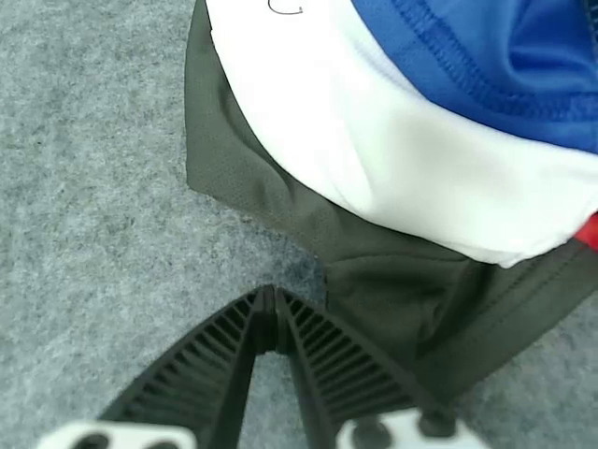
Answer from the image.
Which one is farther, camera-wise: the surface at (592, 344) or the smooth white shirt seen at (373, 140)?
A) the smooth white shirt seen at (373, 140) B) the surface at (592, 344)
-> B
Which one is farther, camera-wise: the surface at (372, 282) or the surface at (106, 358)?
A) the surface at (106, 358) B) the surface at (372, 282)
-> A
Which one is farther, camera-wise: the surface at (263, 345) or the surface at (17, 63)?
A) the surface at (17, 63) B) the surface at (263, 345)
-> A
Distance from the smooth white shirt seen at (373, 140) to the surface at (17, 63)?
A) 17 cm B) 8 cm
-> A
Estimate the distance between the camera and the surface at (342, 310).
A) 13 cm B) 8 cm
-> A
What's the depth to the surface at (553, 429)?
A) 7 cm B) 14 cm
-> B
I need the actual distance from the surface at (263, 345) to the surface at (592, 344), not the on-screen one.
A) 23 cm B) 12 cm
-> B
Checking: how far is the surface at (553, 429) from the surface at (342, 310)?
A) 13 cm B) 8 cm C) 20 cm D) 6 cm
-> B
